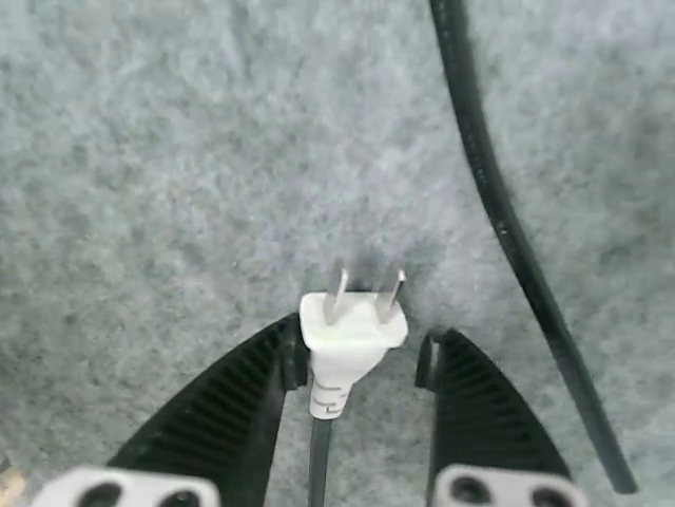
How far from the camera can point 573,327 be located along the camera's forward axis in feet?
0.383

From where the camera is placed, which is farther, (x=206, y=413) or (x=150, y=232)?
(x=150, y=232)

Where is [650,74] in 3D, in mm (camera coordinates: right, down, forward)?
(57, -34, 89)

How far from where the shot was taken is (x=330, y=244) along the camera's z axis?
0.112 m

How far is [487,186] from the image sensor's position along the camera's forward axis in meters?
0.101

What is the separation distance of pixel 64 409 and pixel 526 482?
0.436ft

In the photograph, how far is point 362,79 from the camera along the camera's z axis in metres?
0.094

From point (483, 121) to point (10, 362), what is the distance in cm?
14.3

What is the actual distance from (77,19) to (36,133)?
0.090 ft

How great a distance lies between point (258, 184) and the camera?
106 mm

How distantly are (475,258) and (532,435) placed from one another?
40mm

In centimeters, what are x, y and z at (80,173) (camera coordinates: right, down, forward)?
(-6.0, -1.8, 10.8)

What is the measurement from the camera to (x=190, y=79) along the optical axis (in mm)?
96

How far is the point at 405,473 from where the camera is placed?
0.477 feet

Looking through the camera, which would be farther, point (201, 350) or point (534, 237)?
point (201, 350)

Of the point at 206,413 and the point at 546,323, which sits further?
the point at 546,323

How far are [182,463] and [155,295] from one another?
0.171ft

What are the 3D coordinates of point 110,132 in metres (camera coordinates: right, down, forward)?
(-0.051, -0.026, 0.103)

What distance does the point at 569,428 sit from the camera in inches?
5.18

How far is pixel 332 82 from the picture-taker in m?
0.095

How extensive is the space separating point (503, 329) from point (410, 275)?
0.028m
